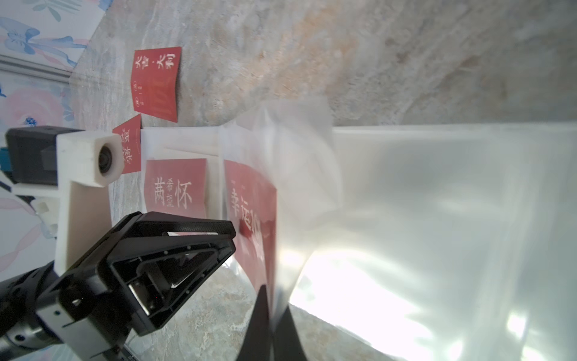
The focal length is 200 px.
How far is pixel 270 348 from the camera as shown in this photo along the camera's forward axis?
6.3 centimetres

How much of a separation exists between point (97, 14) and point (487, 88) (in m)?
0.677

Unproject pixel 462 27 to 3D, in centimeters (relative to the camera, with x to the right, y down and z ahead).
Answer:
(10.9, -8.3, 11.8)

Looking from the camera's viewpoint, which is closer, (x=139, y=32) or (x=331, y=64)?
(x=331, y=64)

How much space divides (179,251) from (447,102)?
0.666 ft

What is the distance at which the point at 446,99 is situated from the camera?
12.4 centimetres

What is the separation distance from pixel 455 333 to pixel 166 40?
42.0 centimetres

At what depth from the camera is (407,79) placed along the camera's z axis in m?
0.135

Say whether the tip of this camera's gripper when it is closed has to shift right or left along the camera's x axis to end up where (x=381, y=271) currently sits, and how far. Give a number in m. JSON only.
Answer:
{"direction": "right", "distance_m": 0.074}

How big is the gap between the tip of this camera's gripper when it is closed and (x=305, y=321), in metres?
0.132

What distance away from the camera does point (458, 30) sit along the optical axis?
4.68 inches

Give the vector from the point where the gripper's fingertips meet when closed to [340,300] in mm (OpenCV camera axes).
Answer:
(51, 38, 66)

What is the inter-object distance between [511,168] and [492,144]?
0.014 meters

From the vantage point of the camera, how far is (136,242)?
0.146 meters

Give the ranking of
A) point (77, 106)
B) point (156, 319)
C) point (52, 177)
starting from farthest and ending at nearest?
point (77, 106), point (156, 319), point (52, 177)

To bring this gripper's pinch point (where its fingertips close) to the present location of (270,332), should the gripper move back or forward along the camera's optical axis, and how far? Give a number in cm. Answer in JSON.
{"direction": "back", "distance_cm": 2.8}

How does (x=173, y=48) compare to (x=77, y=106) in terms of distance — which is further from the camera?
(x=77, y=106)

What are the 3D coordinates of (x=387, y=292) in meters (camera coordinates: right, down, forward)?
(0.079, 0.074, 0.142)

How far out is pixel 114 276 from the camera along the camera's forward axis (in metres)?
0.137

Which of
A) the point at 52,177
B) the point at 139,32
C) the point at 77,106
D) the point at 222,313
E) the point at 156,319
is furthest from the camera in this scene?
the point at 77,106

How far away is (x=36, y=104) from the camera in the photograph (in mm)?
599

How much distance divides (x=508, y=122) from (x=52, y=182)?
0.884 feet

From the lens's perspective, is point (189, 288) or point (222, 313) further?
point (222, 313)

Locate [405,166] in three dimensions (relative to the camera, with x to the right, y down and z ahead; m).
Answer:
(0.083, -0.008, 0.128)

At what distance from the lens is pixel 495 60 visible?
0.112 metres

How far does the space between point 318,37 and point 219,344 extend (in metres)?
0.361

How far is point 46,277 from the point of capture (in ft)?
0.485
